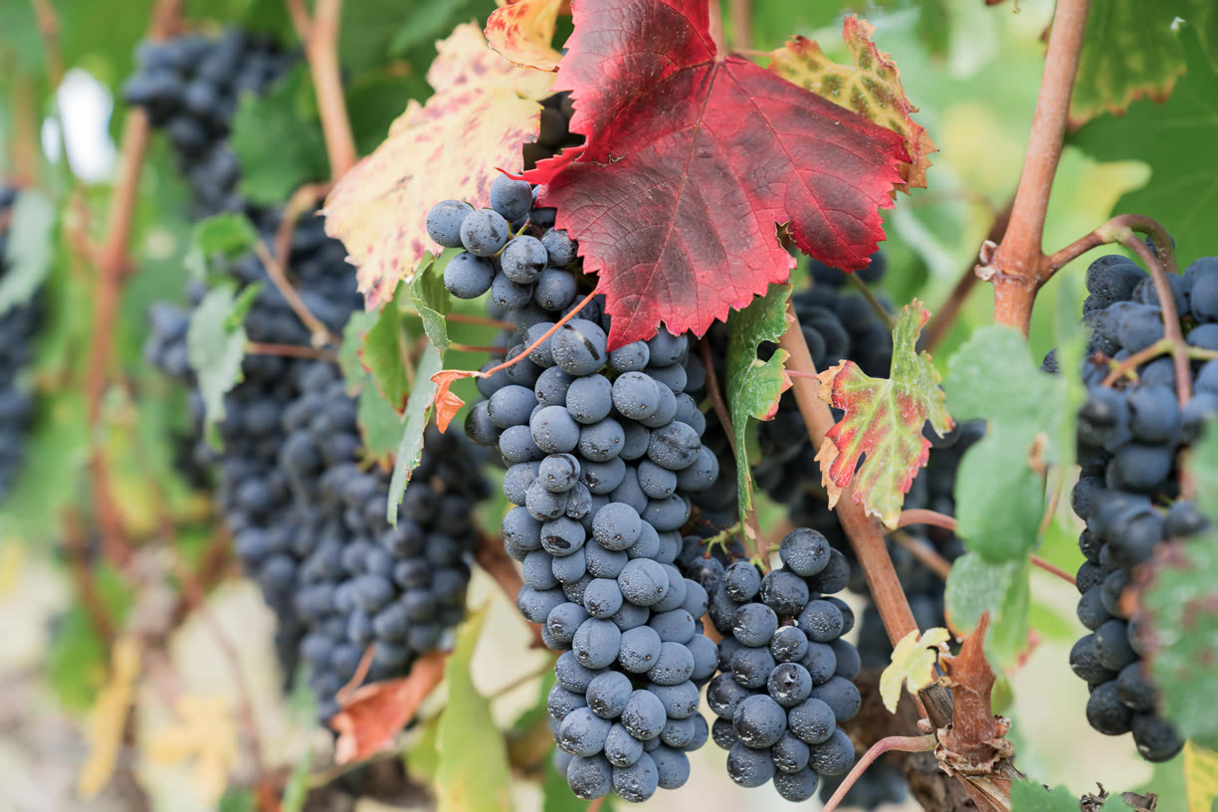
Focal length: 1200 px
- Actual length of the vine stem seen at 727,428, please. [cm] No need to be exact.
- 7cm
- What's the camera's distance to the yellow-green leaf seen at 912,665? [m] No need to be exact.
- 0.32m
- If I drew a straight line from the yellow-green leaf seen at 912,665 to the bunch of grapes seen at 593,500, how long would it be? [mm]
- 98mm
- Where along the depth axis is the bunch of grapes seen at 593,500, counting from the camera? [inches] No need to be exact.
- 13in
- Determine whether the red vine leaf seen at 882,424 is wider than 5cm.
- nope
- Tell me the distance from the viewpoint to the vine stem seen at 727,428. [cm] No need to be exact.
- 37cm
